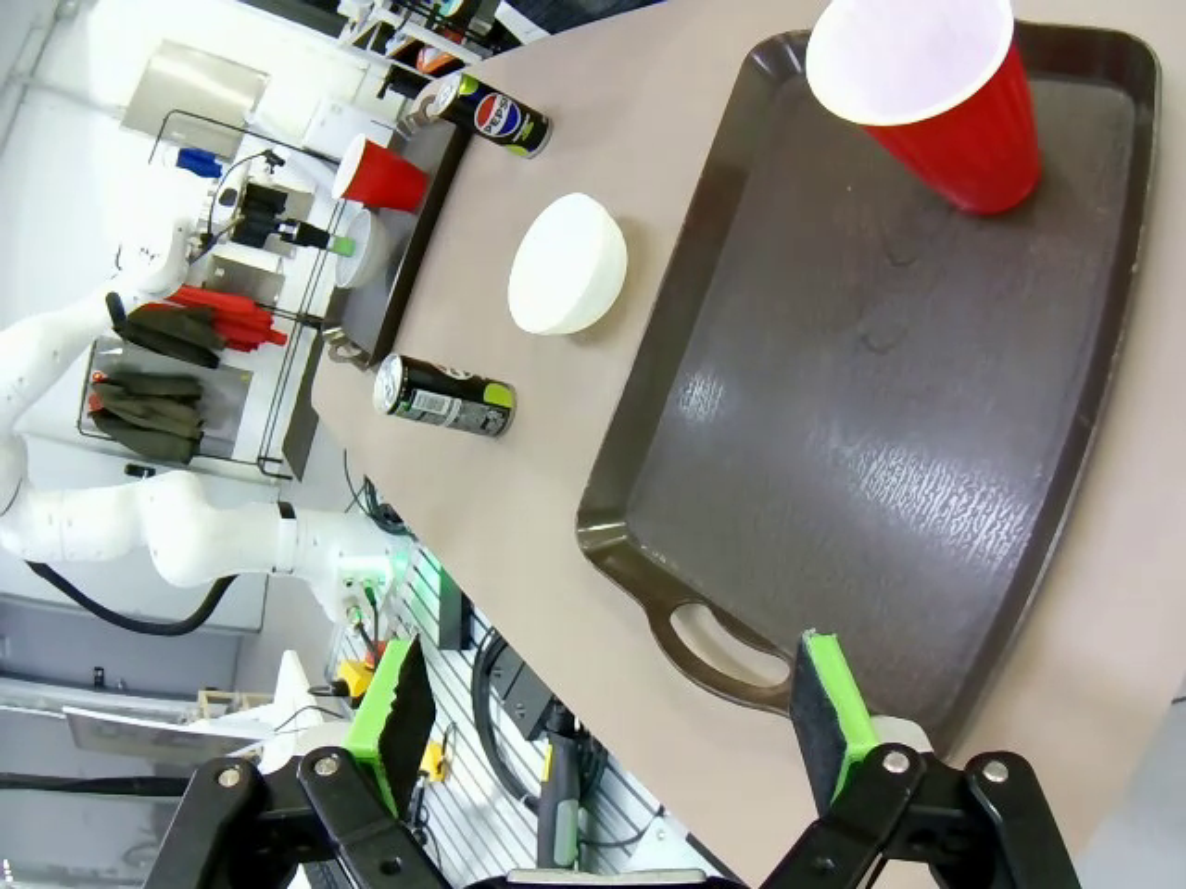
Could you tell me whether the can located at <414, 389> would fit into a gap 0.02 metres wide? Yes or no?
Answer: no
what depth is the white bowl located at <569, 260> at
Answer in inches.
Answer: 18.8 inches
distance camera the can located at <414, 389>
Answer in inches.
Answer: 20.6 inches
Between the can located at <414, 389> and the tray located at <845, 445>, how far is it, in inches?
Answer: 13.3 inches
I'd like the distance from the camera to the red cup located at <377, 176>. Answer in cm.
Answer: 78.1 centimetres
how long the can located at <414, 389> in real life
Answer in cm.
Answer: 12.0 centimetres
